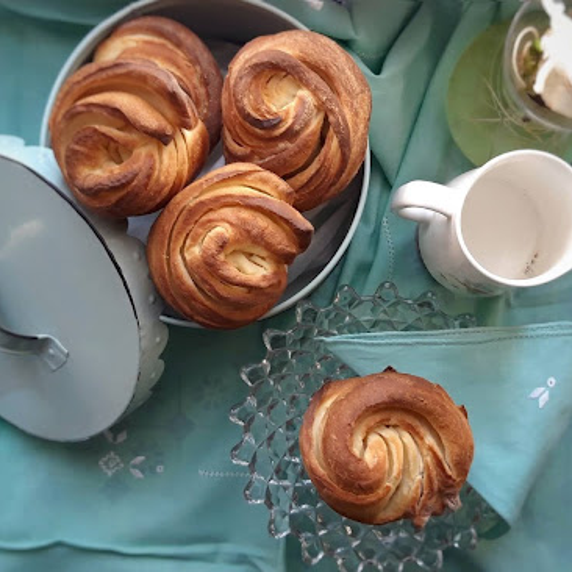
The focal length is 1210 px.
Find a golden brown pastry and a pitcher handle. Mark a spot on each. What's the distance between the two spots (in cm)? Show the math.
Golden brown pastry: at (136, 117), depth ≈ 67.9 cm
Pitcher handle: at (424, 200), depth ≈ 71.0 cm
Gap in the image plane ≈ 17.0 cm
Depth gap = 71.0 - 67.9 = 3.1 cm
Straight-line distance = sqrt(gap in the image plane^2 + depth gap^2) = sqrt(17.0^2 + 3.1^2) = 17.3 cm
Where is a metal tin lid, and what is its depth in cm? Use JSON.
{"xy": [27, 289], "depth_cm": 74.9}
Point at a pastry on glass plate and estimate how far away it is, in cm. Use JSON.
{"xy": [386, 447], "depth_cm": 69.5}
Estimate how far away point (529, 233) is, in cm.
77.9
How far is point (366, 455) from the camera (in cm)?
68.7
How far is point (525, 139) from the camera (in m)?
0.803
